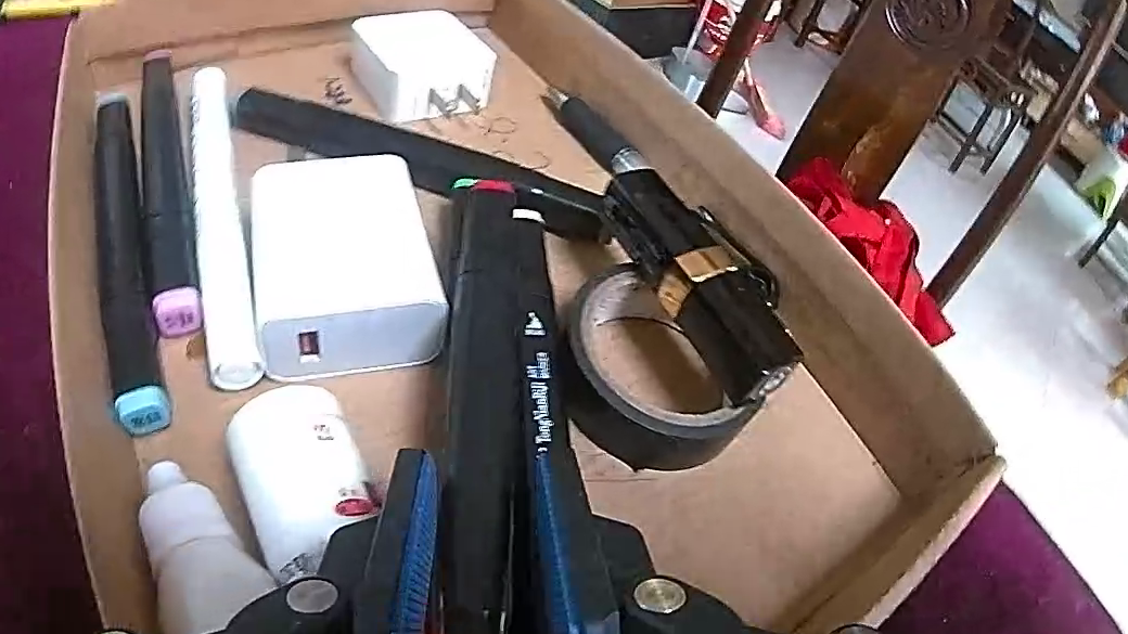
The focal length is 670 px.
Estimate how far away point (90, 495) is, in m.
0.109
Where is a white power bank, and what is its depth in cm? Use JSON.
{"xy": [344, 254], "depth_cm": 16.6}
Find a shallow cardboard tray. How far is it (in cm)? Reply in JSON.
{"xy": [842, 276], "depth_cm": 18.7}
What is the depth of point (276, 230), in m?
0.168
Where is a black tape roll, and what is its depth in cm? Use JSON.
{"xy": [646, 361], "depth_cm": 19.1}
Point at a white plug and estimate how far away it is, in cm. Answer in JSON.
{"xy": [424, 59], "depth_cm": 24.6}
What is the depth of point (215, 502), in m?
0.131
